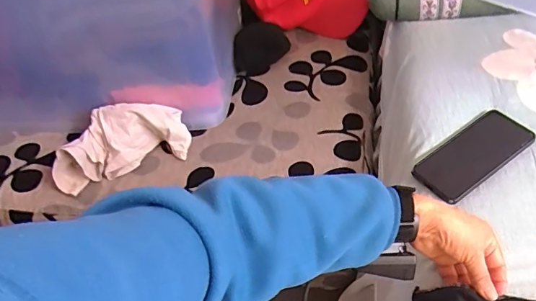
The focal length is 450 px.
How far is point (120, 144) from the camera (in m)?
0.680
